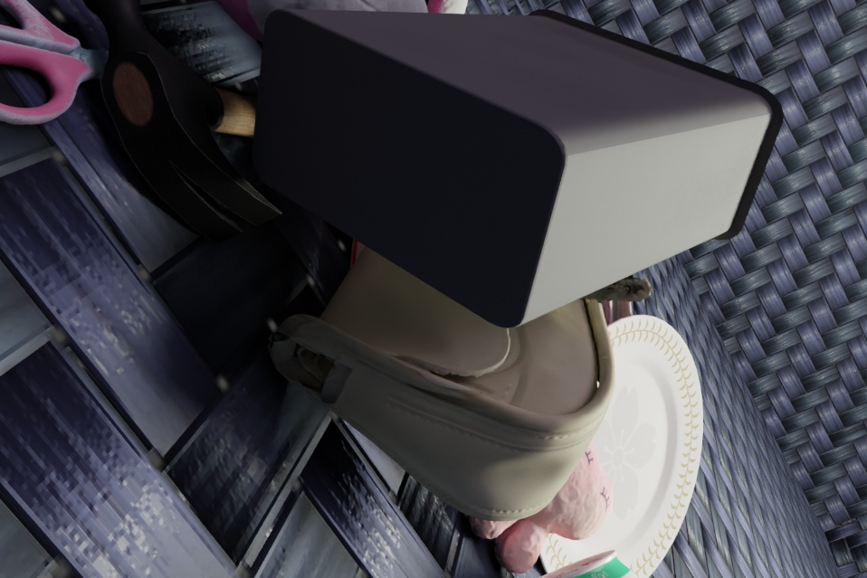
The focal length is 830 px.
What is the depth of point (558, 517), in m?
0.549
